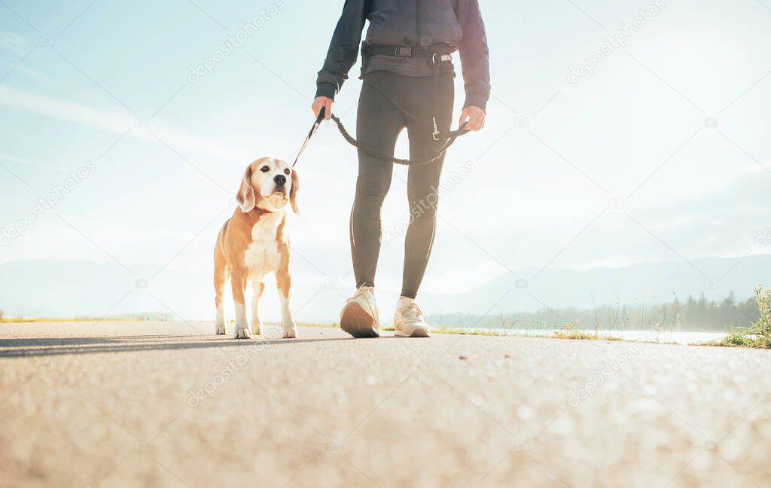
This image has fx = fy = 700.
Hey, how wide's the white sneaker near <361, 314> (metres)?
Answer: 0.11 metres
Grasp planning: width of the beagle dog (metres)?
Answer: 0.25 metres
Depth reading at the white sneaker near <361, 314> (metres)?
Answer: 2.09 metres
